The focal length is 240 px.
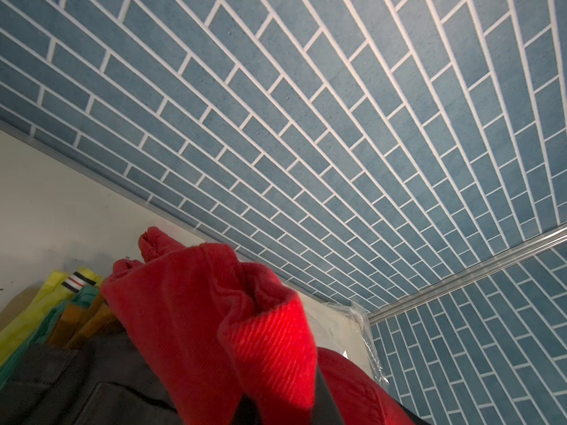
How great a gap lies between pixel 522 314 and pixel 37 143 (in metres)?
1.215

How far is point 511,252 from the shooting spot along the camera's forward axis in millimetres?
732

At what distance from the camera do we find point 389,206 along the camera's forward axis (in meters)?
0.605

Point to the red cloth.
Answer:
(209,313)

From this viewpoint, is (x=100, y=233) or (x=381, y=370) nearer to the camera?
(x=100, y=233)

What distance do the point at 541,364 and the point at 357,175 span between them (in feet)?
2.182

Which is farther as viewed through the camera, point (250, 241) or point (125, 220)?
point (250, 241)

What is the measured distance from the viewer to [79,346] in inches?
9.03

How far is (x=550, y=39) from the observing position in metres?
0.393

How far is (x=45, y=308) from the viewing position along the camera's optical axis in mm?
276

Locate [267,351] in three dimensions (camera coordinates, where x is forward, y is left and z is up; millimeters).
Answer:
(66, 5, -37)

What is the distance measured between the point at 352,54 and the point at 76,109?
472 mm

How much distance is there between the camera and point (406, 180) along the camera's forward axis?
55.7cm

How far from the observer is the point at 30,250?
347mm

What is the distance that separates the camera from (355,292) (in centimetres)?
85.5

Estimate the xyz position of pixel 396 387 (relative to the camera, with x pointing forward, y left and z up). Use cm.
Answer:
(79.1, -39.2, -57.0)

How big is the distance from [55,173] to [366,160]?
1.956ft

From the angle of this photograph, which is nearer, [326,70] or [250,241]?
[326,70]
